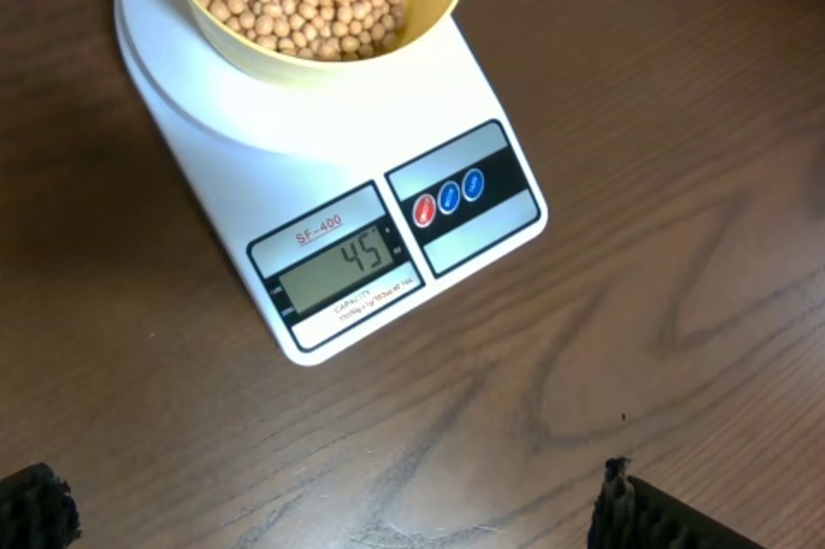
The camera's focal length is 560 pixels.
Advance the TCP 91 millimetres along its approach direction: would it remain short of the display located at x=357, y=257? yes
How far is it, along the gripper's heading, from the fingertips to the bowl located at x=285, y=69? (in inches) 5.7 inches or so.
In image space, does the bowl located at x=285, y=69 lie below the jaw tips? No.
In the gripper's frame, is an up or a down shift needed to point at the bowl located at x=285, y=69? The gripper should go up.
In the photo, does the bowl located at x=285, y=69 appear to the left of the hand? yes
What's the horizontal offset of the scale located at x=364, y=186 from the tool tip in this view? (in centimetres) My estimate is 1.2 centimetres to the right.
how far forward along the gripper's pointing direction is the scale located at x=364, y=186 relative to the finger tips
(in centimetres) Around 18.3 centimetres to go.
